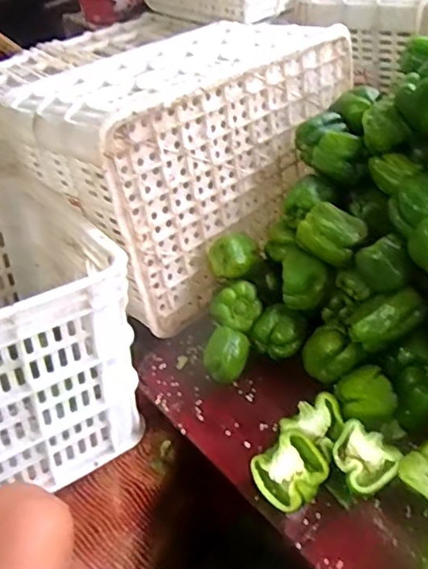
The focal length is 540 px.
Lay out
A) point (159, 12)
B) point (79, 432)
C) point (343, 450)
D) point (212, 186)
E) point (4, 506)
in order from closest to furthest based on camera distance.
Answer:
point (4, 506), point (343, 450), point (79, 432), point (212, 186), point (159, 12)

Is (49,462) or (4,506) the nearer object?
(4,506)

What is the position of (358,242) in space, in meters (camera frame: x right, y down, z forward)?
(0.184, -0.054, 0.676)

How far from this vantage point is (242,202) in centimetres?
81.0

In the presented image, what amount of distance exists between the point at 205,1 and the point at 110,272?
0.827 meters

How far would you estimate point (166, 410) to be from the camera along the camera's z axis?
0.715 m

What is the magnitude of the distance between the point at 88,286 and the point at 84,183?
21.5 centimetres

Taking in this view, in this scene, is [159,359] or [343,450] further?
[159,359]

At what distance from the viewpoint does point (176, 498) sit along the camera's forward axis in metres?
0.757

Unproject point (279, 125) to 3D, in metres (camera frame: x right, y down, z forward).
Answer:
(0.101, -0.246, 0.814)

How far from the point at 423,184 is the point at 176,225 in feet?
1.061

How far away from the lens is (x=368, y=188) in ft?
2.576

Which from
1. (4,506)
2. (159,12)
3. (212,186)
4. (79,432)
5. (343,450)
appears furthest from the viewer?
(159,12)

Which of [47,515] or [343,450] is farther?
[343,450]

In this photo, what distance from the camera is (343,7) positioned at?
1.009m

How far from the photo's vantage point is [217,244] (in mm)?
767

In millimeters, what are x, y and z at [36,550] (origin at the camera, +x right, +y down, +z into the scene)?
(-133, 199, 413)

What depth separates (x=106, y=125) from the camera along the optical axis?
60.5 cm

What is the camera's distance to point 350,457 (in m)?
0.604

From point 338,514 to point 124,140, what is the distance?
0.492 meters

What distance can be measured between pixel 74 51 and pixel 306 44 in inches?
22.66

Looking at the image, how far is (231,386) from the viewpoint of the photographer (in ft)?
2.387

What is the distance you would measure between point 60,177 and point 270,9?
603 millimetres
